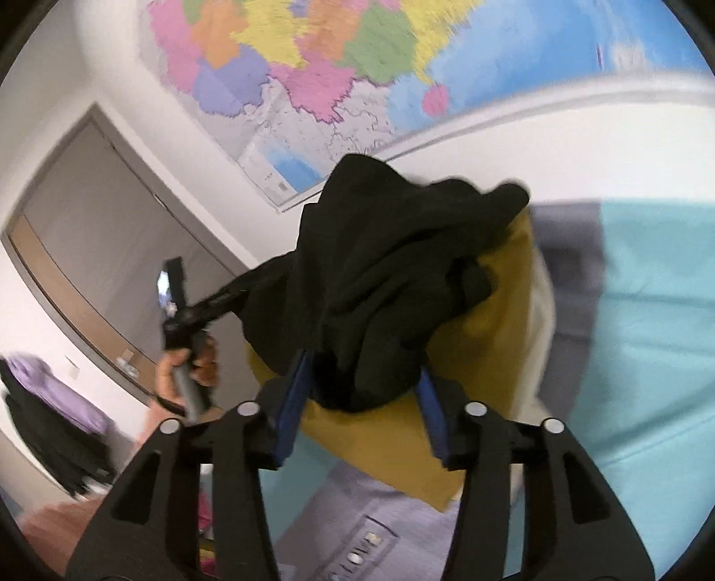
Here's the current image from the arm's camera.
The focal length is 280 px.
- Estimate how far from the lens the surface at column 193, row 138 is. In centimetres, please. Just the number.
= 56.7
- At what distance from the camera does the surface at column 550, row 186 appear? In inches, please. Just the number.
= 7.7
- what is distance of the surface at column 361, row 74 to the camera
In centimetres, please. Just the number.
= 22.4
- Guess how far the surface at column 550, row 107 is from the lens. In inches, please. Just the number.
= 5.4
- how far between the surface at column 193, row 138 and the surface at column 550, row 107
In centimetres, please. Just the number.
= 78.7
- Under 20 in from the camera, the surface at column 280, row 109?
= yes
